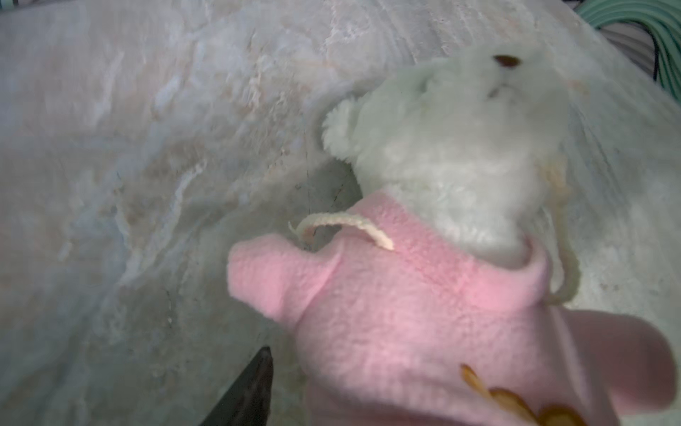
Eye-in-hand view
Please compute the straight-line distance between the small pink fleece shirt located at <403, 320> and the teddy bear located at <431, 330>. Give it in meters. around 0.010 meters
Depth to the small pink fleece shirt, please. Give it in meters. around 0.072 meters
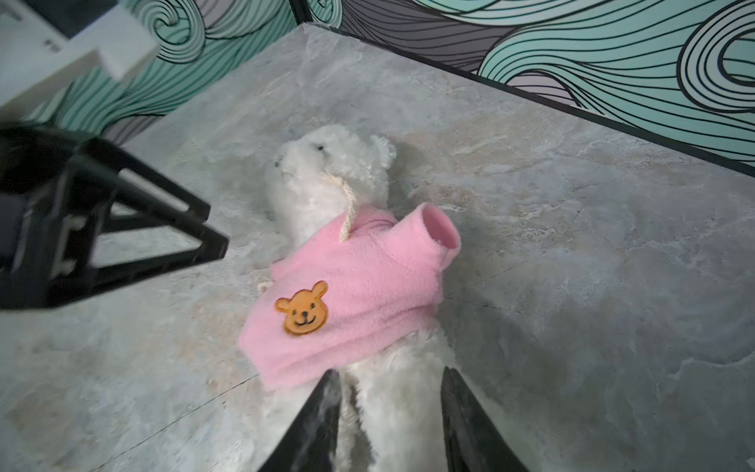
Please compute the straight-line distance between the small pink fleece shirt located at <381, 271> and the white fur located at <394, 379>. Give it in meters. around 0.062 meters
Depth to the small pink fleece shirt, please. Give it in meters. around 0.182 meters
